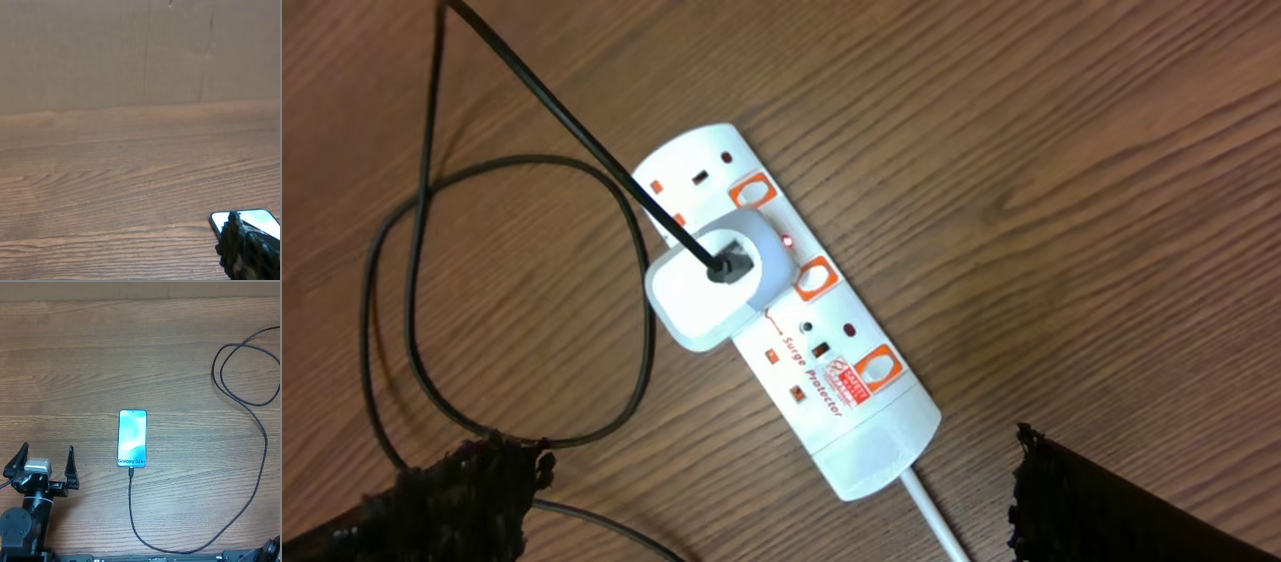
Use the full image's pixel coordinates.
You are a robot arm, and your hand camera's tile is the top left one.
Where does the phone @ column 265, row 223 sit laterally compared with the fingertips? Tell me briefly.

Best guess: 18.6 centimeters right.

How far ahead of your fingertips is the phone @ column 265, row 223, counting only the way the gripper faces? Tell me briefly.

Around 14.9 centimeters forward.

